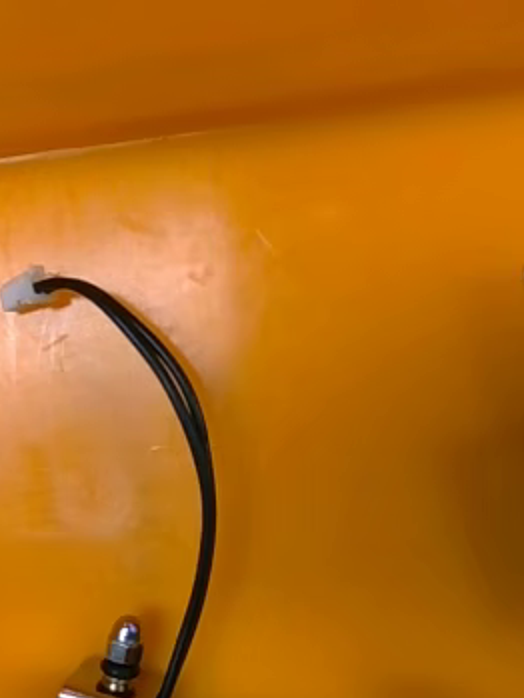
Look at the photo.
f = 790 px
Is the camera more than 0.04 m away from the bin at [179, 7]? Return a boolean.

true

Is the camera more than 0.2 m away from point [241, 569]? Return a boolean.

false

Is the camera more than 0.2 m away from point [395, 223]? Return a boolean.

false

